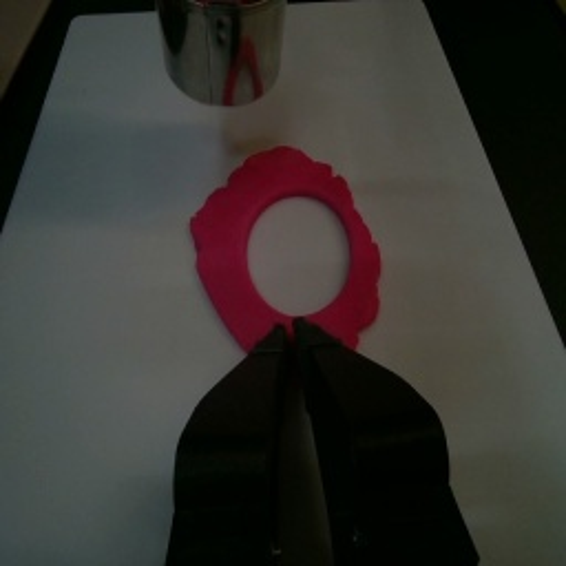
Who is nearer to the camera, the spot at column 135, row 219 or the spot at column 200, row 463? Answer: the spot at column 200, row 463
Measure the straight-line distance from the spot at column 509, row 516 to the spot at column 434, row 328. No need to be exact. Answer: 6 cm
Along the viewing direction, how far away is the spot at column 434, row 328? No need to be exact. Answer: 16 cm
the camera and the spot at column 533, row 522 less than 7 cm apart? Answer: no
